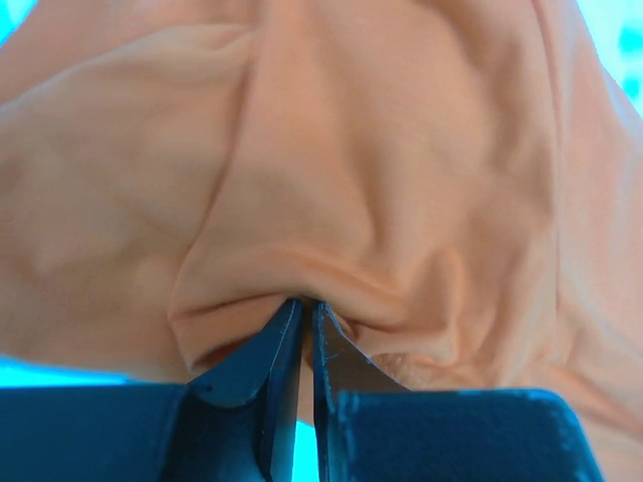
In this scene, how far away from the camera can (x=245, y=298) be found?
141 mm

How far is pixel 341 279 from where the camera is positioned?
0.144 meters

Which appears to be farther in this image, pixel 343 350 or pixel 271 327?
pixel 271 327

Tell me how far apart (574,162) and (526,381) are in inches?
3.81

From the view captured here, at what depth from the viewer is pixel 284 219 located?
139mm

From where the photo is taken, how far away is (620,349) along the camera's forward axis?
0.599 ft

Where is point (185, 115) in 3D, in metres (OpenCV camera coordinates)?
(-0.046, -0.042, 0.127)

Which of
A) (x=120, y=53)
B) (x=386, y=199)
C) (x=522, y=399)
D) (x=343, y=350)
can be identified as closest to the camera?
(x=522, y=399)

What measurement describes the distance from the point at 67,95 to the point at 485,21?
5.63 inches

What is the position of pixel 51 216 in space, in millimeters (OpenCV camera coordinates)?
(-86, -9, 120)

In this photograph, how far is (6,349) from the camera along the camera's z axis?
0.123 meters

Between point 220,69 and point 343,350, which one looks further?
point 220,69

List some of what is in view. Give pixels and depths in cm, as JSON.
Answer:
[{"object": "orange cloth", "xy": [382, 181], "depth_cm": 14.5}]

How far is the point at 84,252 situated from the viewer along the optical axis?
0.125 metres

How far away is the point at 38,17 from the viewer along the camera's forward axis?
109 mm

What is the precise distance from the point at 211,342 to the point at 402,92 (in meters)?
0.113

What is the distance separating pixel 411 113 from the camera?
143 millimetres

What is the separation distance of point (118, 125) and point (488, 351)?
0.159m
